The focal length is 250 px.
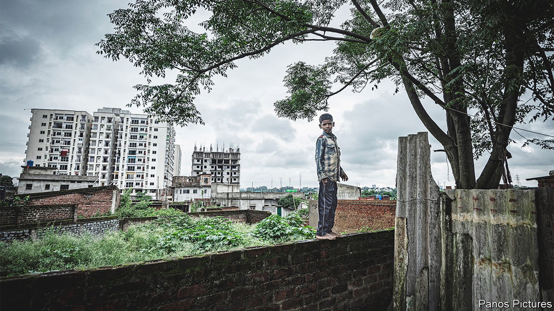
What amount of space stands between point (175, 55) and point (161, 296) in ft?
18.5

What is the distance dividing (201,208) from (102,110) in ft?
173

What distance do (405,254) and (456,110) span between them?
350 cm

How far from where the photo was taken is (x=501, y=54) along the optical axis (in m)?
4.77

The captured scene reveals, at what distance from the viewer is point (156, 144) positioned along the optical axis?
58.3m

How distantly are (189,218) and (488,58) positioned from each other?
11751mm

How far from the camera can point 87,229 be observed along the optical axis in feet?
37.9

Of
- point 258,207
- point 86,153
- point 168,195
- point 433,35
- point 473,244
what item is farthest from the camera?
point 86,153

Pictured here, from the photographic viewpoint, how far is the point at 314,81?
7.94 m

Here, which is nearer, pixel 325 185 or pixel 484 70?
pixel 325 185

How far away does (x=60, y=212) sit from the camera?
40.6ft

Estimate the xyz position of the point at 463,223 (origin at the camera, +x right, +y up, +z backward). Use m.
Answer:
(2.24, -0.82, -2.96)

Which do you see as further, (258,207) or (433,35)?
(258,207)

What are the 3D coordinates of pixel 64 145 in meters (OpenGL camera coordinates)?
(-47.42, 2.34, -54.91)

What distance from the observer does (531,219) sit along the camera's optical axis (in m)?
2.43

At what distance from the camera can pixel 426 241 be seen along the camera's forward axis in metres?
3.22

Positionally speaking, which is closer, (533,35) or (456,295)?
(456,295)

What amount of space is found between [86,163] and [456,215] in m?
71.5

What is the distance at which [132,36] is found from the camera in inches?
244

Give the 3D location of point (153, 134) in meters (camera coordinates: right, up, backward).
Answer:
(-29.28, 4.90, -58.53)

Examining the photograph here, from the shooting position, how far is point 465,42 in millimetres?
4320

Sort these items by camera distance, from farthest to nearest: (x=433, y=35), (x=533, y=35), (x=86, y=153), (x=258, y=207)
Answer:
(x=86, y=153), (x=258, y=207), (x=433, y=35), (x=533, y=35)

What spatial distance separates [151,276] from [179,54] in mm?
5568
